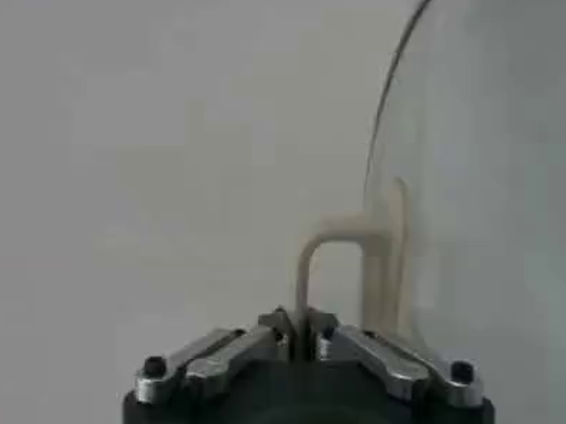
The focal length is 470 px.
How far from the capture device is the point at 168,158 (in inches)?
24.26

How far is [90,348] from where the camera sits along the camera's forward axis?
67.3cm

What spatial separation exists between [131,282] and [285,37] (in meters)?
0.392

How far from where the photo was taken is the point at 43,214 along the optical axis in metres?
0.632

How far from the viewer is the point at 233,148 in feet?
2.014

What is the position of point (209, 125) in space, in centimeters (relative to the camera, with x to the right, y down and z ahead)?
(-9.6, -11.3, 60.8)

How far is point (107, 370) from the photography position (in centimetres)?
68.1

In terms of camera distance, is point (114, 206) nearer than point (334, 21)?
No

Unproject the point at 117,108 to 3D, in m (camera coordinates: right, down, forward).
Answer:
(-0.217, -0.135, 0.602)

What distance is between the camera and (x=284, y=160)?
61.7cm

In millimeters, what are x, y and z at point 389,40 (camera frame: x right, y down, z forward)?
(134, -216, 585)

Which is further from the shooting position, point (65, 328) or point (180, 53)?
point (65, 328)

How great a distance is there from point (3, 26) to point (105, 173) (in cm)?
22.5

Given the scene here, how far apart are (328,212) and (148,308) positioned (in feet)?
0.943

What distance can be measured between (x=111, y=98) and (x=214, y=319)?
33.2 cm

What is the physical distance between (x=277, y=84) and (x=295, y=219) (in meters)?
0.179

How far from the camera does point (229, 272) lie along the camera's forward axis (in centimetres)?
65.0

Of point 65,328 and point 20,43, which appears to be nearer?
point 20,43

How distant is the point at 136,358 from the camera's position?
0.675 meters

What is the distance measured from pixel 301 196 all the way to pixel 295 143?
0.070 metres

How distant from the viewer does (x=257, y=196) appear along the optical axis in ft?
2.058
